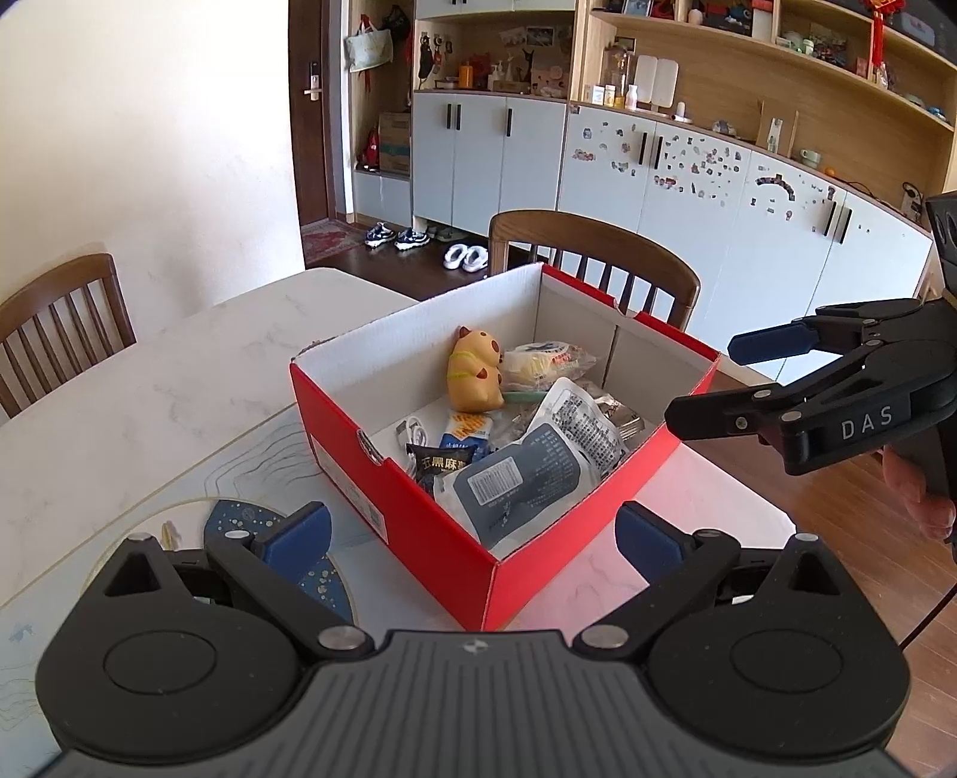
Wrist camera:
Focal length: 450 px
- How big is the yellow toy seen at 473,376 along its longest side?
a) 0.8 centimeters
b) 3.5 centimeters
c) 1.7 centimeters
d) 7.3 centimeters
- d)
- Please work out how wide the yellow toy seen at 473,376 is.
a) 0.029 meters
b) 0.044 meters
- b)
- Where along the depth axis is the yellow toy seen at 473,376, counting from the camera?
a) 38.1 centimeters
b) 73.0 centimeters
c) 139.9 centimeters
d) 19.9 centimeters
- a)
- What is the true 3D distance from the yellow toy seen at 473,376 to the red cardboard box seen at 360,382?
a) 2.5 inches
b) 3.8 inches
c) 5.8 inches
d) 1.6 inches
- b)
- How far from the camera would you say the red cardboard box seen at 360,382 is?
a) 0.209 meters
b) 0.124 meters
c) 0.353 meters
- c)
